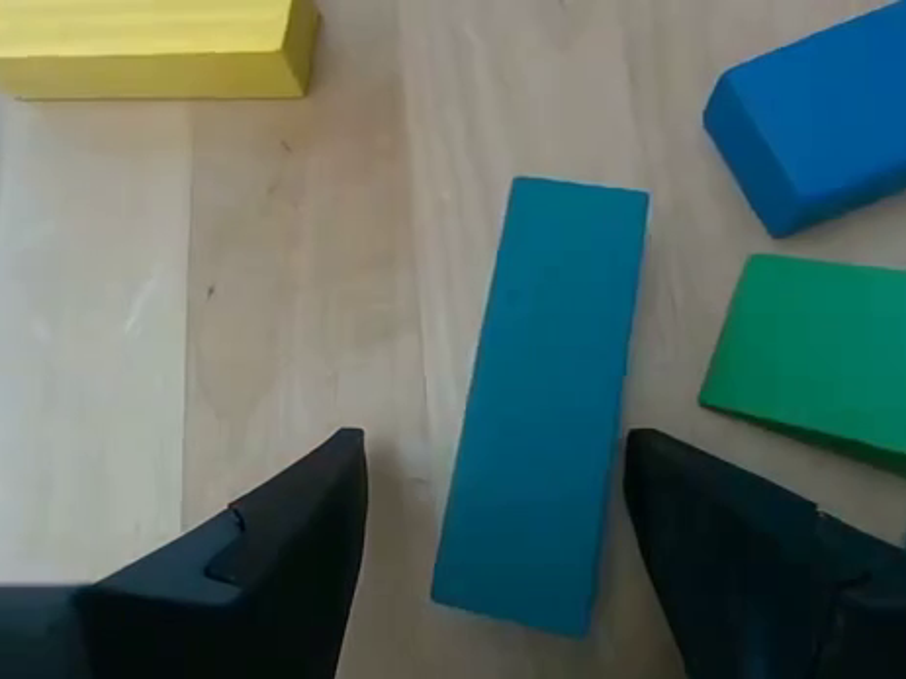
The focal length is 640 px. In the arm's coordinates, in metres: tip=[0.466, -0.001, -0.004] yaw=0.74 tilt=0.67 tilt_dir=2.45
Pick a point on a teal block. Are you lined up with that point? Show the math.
Teal block: pixel (543, 400)
Going straight down, the gripper lands at: (497, 468)
Offset right in the picture ≈ 0.007 m
Offset up in the picture ≈ 0.008 m
Picture right, in the arm's axes = (cos(yaw), sin(yaw)) = (cos(0.74), sin(0.74)) = (0.738, 0.674)
Picture up, in the arm's axes = (-sin(yaw), cos(yaw)) = (-0.674, 0.738)
Move = offset right × picture right + offset up × picture up = 0.007 × (0.738, 0.674) + 0.008 × (-0.674, 0.738) = (0.000, 0.011) m
Goal = tip + move = (0.466, -0.001) + (0.000, 0.011) = (0.466, 0.010) m
Length of the move = √(0.000² + 0.011²) = 0.011 m
Lined up (within 0.02 m)? 0.011 < 0.02, so yes
